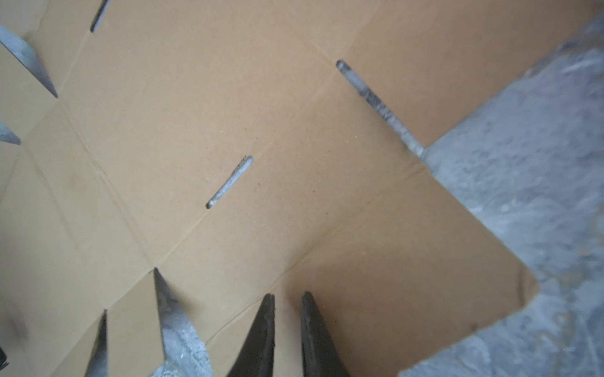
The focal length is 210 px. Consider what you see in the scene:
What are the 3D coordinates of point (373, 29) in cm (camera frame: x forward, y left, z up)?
(8.8, -3.6, 6.1)

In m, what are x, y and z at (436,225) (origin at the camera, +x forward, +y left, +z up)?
(0.085, -0.060, -0.016)

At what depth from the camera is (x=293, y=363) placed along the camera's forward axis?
10.6cm

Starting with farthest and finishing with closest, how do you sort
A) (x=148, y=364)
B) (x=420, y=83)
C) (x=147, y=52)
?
1. (x=147, y=52)
2. (x=148, y=364)
3. (x=420, y=83)

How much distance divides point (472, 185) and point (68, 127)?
0.833 feet

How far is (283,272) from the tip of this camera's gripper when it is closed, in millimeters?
15

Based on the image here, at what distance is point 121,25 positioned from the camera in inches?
5.40

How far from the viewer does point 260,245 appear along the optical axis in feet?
0.361

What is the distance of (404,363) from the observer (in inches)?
3.57

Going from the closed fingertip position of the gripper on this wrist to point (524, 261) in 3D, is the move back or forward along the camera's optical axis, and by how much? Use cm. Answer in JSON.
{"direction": "back", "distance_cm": 1.7}

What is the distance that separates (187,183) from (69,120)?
12.2 cm

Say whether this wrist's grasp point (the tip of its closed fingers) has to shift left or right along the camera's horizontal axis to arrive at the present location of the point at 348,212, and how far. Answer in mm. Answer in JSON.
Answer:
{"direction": "right", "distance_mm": 29}

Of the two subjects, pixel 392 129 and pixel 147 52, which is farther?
pixel 147 52

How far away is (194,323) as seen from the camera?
12.7 cm

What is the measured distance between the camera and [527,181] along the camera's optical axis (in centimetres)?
7.6

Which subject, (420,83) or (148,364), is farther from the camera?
(148,364)

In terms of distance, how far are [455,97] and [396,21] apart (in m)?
0.037

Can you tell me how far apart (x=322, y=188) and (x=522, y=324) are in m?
0.087

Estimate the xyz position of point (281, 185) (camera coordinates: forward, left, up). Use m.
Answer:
(0.105, 0.003, 0.000)

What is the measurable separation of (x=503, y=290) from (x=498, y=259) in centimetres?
1.1

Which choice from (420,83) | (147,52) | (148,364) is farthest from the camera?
(147,52)

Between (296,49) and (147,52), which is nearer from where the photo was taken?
(296,49)

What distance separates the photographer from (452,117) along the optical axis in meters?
0.082

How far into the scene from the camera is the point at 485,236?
80mm

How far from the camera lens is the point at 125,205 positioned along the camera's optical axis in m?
0.140

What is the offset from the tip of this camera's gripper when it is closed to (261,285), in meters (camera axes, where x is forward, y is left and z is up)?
(0.017, 0.013, 0.001)

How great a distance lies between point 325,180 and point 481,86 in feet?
0.219
